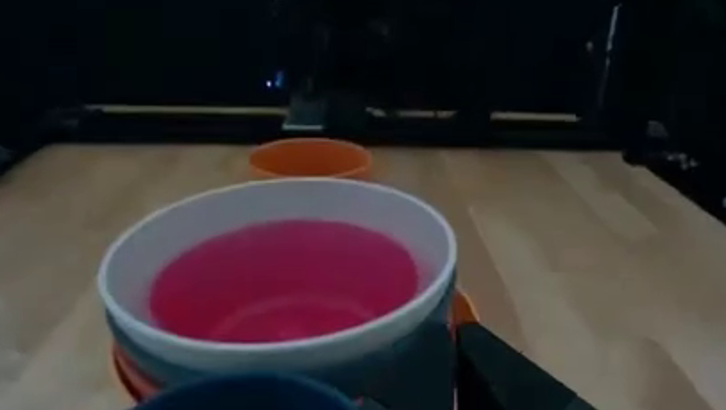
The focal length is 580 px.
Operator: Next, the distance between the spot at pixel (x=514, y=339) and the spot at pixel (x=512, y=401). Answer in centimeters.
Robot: Around 38.4 cm
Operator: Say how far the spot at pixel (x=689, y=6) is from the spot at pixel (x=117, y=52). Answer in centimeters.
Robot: Around 84.3 cm
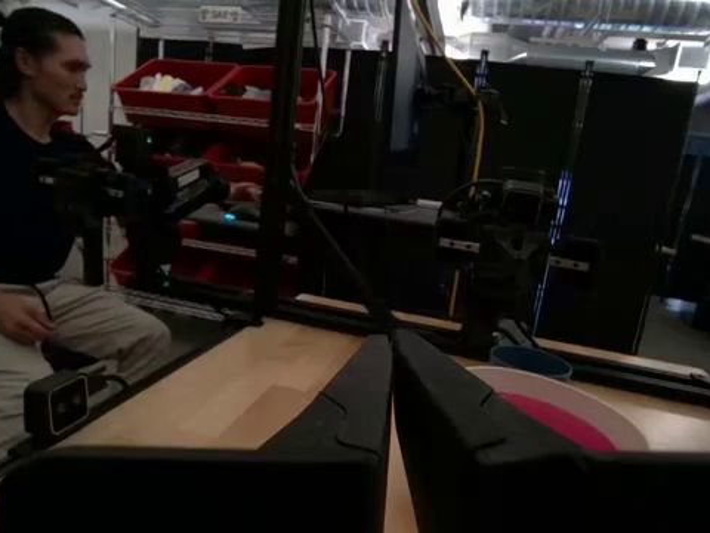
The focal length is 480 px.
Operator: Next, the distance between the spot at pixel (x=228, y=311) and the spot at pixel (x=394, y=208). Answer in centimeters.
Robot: Around 61.7 cm
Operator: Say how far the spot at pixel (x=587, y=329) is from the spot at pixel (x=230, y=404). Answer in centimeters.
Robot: Around 239.2 cm
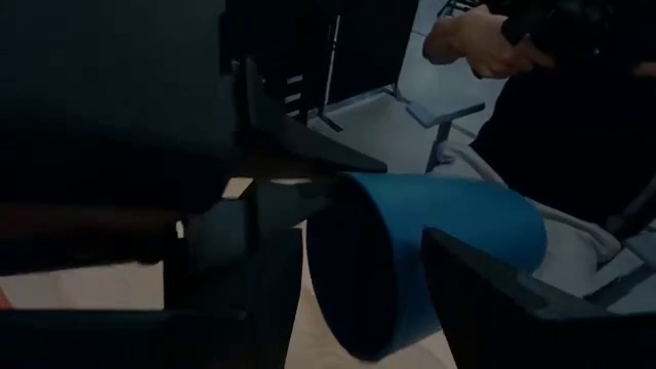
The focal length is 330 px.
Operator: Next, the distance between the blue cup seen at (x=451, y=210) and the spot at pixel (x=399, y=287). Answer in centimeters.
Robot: Around 4.3 cm
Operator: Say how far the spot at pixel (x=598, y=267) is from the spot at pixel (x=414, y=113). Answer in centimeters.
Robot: Around 53.4 cm
